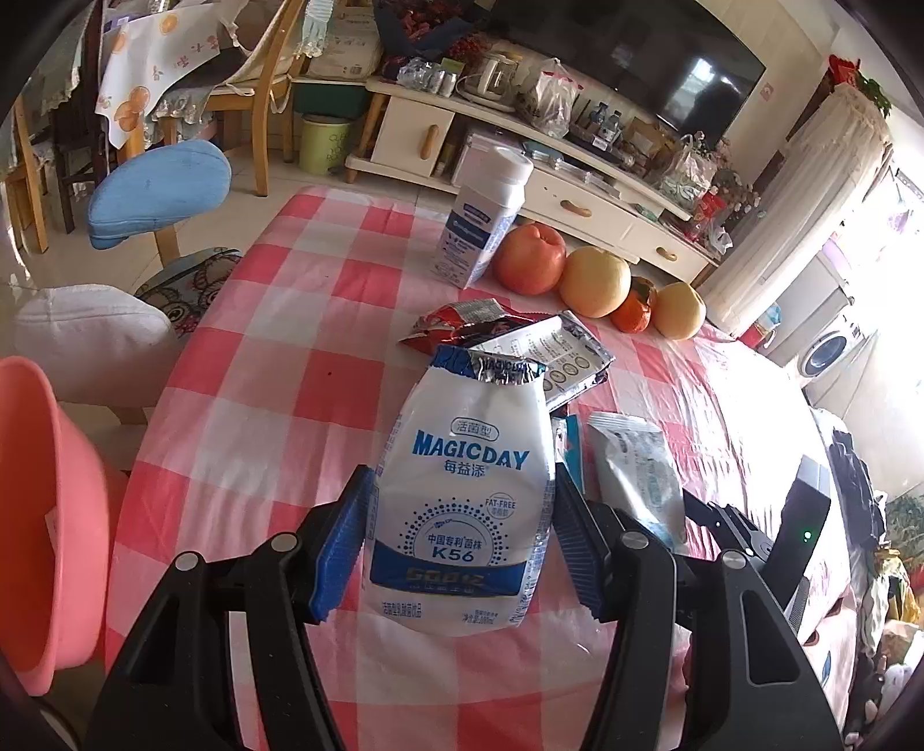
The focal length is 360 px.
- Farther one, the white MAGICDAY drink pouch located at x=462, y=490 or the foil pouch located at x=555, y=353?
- The foil pouch, by depth.
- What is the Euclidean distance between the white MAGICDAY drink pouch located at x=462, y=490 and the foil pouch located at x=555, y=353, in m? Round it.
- Roughly 0.17 m in a straight line.
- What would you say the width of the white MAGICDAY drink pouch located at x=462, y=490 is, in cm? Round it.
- My estimate is 5 cm.
